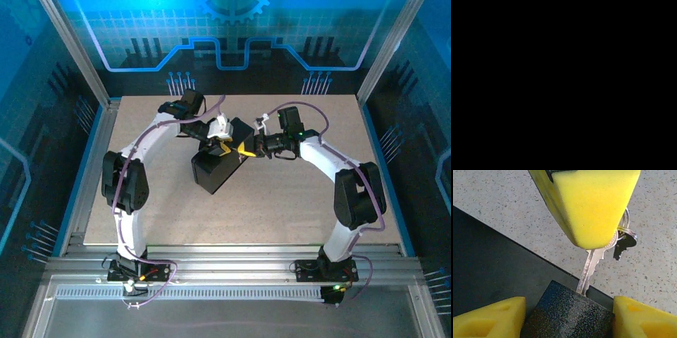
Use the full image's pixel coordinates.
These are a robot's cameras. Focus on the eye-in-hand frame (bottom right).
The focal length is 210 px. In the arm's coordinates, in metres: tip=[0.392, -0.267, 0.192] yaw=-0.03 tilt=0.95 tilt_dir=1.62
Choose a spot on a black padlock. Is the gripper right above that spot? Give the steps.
Black padlock: at (566, 326)
Where the gripper would land: (567, 310)
Gap right in the image ≈ 0.000 m
Gap up in the image ≈ -0.007 m
Image right, in the arm's axes = (cos(yaw), sin(yaw)) = (cos(-0.03), sin(-0.03)) = (1.000, -0.030)
Image up, in the arm's axes = (-sin(yaw), cos(yaw)) = (0.030, 1.000)
Move = gap right × image right + gap up × image up = 0.000 × (1.000, -0.030) + (-0.007) × (0.030, 1.000) = (0.000, -0.007) m
New position = tip + move = (0.392, -0.267) + (0.000, -0.007) = (0.392, -0.274) m
Length of the move = √(0.000² + (-0.007)²) = 0.007 m
Lined up (within 0.02 m)? 0.007 < 0.02, so yes
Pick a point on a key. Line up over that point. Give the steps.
Key: at (589, 268)
Where the gripper would land: (567, 310)
Gap right in the image ≈ 0.010 m
Gap up in the image ≈ 0.018 m
Image right, in the arm's axes = (cos(yaw), sin(yaw)) = (cos(-0.03), sin(-0.03)) = (1.000, -0.030)
Image up, in the arm's axes = (-sin(yaw), cos(yaw)) = (0.030, 1.000)
Move = gap right × image right + gap up × image up = 0.010 × (1.000, -0.030) + 0.018 × (0.030, 1.000) = (0.011, 0.018) m
New position = tip + move = (0.392, -0.267) + (0.011, 0.018) = (0.403, -0.249) m
Length of the move = √(0.011² + 0.018²) = 0.021 m
Already lined up (within 0.02 m)? 0.021 ≥ 0.02, so no
